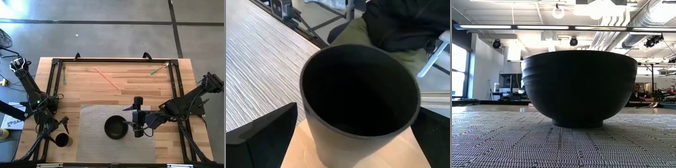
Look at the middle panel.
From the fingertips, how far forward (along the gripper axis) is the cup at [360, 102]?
Roughly 3.3 cm.

